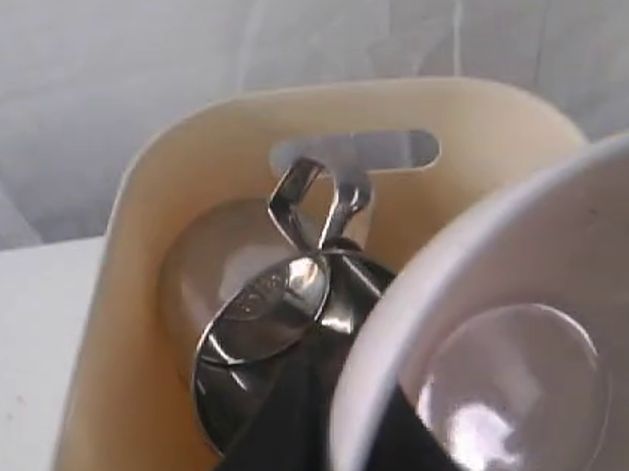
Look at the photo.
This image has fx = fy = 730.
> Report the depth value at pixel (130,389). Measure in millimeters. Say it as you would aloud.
two hundred fifty millimetres
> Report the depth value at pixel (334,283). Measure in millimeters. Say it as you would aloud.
two hundred twenty-two millimetres
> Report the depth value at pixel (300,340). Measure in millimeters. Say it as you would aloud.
two hundred fifteen millimetres
